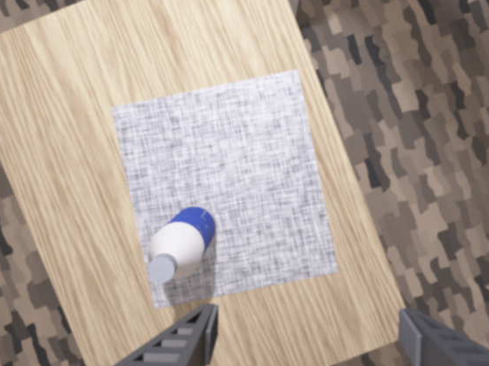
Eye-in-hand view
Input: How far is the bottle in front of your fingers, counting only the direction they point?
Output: 0.336 m.
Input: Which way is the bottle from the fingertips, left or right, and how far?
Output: 0.127 m left.
